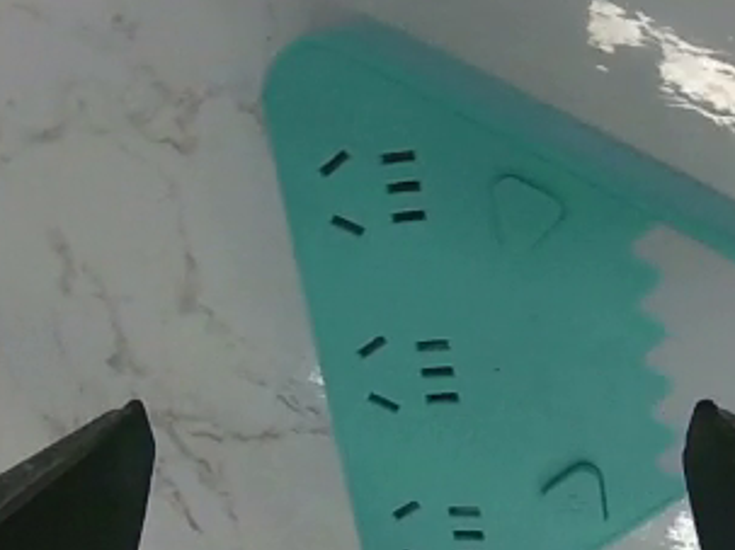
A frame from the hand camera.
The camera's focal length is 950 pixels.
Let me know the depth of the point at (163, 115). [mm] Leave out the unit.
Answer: 238
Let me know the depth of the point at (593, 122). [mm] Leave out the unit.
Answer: 222
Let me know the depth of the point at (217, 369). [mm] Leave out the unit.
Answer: 255
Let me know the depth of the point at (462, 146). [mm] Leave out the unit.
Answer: 191
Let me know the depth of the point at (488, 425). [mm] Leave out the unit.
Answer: 209
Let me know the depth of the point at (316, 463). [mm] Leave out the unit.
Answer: 259
